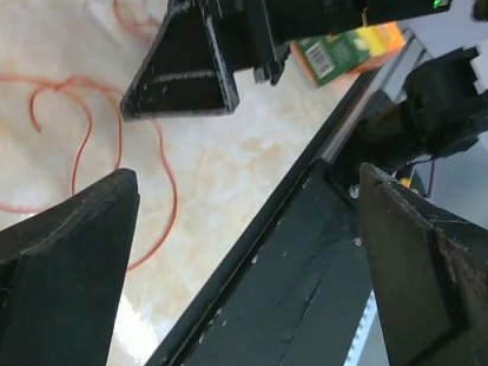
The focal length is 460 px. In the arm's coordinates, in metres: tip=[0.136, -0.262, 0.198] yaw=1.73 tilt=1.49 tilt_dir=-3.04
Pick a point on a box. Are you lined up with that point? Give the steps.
Box: pixel (358, 50)
Going straight down, the gripper lands at: (65, 293)
Error right in the image ≈ 0.229 m
Error up in the image ≈ 0.270 m
Image right, in the arm's axes = (cos(yaw), sin(yaw)) = (cos(1.73), sin(1.73)) = (-0.159, 0.987)
Image up, in the arm's axes = (-sin(yaw), cos(yaw)) = (-0.987, -0.159)
Move = error right × image right + error up × image up = 0.229 × (-0.159, 0.987) + 0.270 × (-0.987, -0.159) = (-0.303, 0.183) m
New position = tip + move = (0.136, -0.262) + (-0.303, 0.183) = (-0.167, -0.079) m
Distance to move = √((-0.303)² + 0.183²) = 0.354 m
Lined up (within 0.02 m)? 0.354 ≥ 0.02, so no
